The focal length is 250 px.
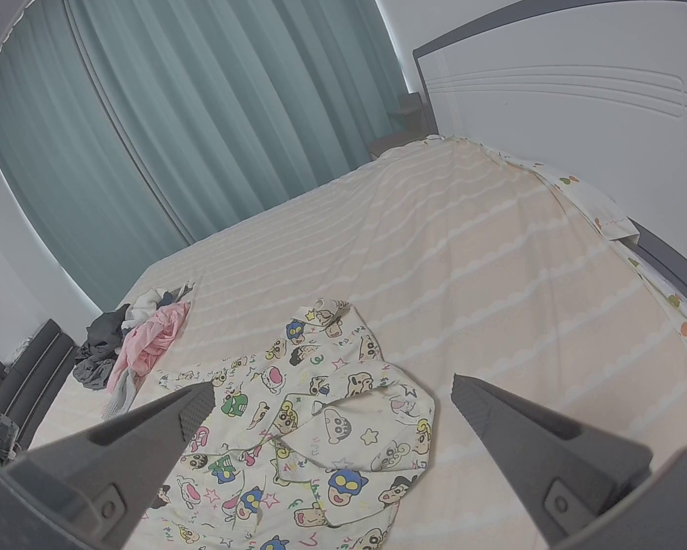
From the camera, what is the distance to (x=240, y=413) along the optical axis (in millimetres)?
388

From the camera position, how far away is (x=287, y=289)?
640 millimetres

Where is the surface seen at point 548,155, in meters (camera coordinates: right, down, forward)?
(0.513, -0.283, 0.489)

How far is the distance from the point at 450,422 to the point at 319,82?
5.210 ft

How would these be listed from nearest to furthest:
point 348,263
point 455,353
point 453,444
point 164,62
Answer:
point 453,444 → point 455,353 → point 348,263 → point 164,62

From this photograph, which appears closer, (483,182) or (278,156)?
(483,182)

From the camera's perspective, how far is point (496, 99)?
0.59 m

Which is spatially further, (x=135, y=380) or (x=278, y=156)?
(x=278, y=156)

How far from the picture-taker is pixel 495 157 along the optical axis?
20.92 inches

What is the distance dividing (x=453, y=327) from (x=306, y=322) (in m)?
0.28

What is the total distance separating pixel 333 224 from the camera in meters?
0.82

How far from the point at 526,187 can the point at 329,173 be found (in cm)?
128.7

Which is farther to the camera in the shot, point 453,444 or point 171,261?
point 171,261

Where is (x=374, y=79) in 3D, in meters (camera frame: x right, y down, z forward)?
(0.198, -1.139, 1.242)

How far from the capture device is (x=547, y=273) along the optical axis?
0.30m

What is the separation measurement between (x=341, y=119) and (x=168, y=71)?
108.8cm

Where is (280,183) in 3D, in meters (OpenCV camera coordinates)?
(-0.395, -0.571, 1.502)

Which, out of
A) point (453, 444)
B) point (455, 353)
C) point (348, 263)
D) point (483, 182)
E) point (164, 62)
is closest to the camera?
point (453, 444)

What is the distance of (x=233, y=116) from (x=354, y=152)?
30.42 inches

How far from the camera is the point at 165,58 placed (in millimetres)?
938

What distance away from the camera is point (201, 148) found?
1305 mm

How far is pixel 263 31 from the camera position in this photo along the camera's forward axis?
38.13 inches

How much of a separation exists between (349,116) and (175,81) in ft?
3.53
